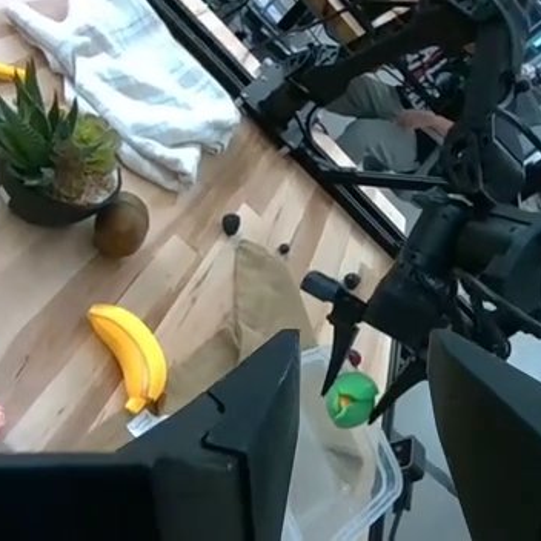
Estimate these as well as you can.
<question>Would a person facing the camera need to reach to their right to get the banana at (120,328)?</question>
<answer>Yes</answer>
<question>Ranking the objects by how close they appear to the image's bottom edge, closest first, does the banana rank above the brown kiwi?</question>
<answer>Yes</answer>
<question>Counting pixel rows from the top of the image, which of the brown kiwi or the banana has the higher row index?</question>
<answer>The banana</answer>
